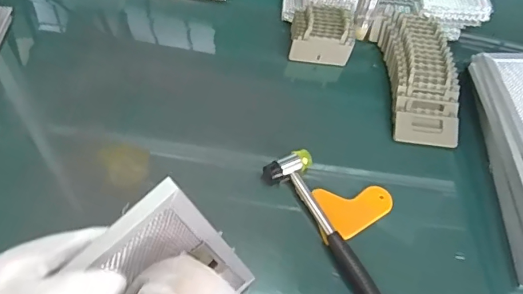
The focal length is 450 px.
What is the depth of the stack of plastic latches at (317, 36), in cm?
68.0
